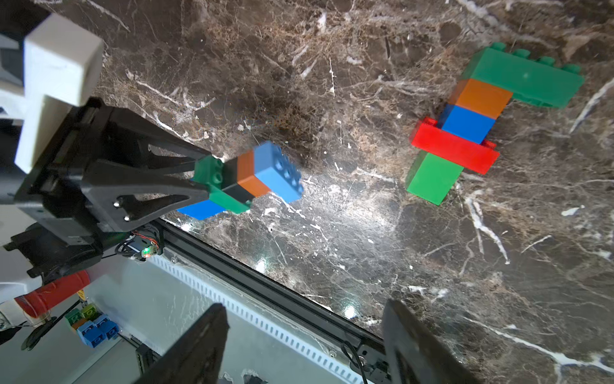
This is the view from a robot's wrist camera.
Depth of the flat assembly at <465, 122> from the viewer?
Around 17 cm
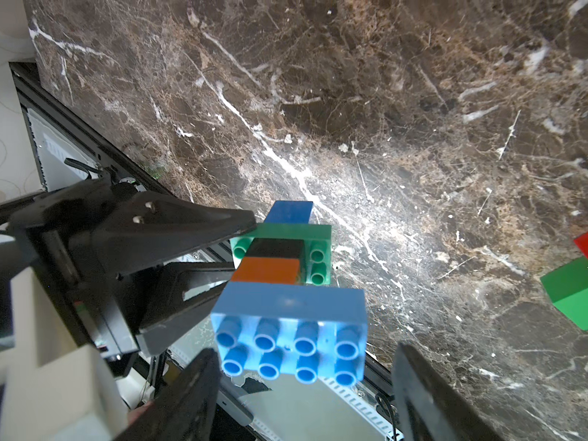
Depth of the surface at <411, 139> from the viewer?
Around 22 cm
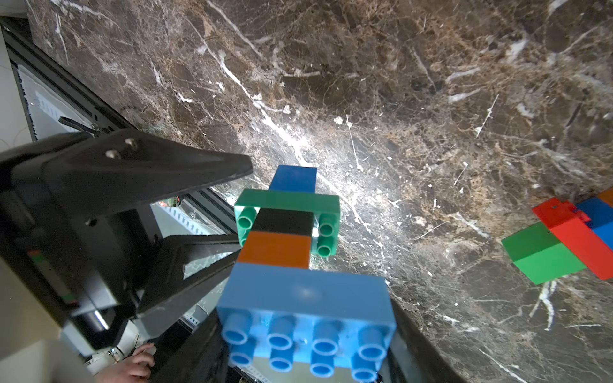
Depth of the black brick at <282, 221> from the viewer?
Around 12 cm
